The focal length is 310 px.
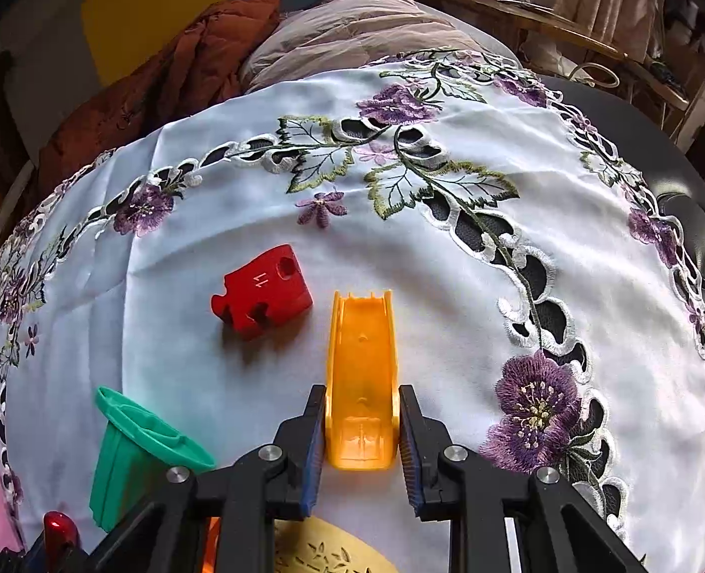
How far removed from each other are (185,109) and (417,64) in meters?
0.36

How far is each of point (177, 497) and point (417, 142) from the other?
22.3 cm

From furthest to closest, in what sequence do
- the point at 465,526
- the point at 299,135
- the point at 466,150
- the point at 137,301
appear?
the point at 299,135 → the point at 466,150 → the point at 137,301 → the point at 465,526

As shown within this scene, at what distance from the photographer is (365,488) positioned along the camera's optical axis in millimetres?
105

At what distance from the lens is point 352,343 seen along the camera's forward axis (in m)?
0.12

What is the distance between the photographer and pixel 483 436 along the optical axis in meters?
0.11

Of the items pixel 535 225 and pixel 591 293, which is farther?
pixel 535 225

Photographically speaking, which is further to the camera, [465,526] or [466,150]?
[466,150]

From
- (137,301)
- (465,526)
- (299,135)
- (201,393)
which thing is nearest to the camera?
(465,526)

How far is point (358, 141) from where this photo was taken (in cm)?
19.7

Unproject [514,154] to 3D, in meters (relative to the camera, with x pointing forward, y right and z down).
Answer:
(0.185, 0.114, -0.098)

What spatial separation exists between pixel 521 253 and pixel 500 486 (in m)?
0.12

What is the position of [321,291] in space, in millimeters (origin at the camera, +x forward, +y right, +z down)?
(147, -15, 2)

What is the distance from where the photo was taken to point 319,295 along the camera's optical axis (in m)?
0.15

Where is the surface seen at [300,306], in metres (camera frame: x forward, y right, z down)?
(0.139, -0.024, 0.009)

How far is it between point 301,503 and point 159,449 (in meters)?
0.07

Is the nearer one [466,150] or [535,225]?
[535,225]

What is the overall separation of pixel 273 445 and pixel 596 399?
14.6 cm

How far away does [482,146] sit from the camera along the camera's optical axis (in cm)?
18.9

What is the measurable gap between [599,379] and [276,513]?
0.15 meters

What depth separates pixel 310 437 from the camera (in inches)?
3.28

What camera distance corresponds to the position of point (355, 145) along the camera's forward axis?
0.20 m

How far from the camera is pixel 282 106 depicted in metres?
0.23
